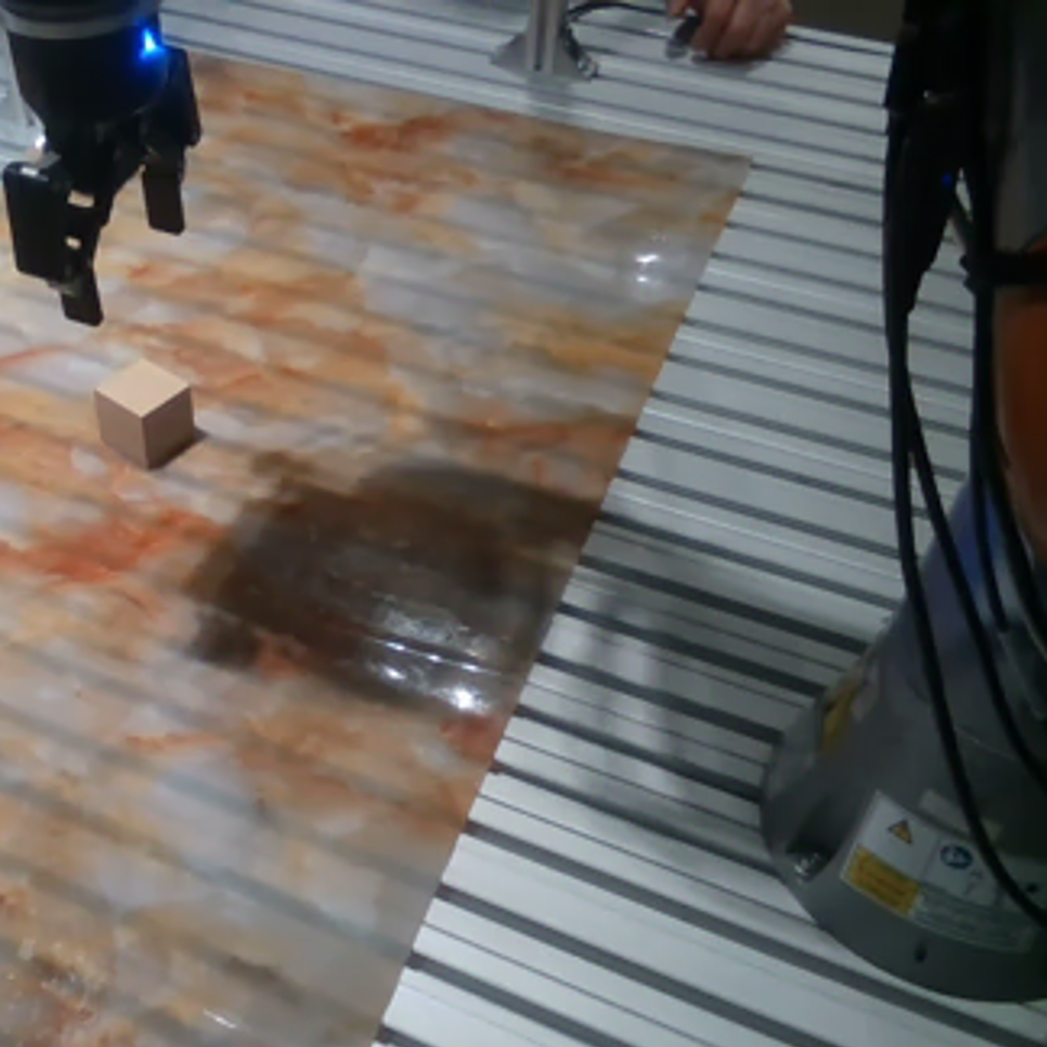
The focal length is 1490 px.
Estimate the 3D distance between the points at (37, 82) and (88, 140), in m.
0.038
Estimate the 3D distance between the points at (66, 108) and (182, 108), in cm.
10.8
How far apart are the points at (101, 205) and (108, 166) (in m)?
0.019
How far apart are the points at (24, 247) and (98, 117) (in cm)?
7.5
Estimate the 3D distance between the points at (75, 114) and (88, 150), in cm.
2.5
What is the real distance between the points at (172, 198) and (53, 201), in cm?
12.7
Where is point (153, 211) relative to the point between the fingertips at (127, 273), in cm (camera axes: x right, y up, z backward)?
1.2, 3.9, -1.9
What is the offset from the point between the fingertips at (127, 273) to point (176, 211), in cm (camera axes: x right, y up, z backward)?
2.6, 3.7, -1.1
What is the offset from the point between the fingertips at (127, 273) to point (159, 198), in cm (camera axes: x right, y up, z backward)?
1.7, 4.4, -1.0
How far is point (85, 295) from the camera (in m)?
0.786
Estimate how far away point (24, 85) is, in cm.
72.3
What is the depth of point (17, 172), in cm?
72.1
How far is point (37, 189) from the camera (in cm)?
71.8
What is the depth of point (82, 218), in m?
0.758
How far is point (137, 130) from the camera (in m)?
0.765
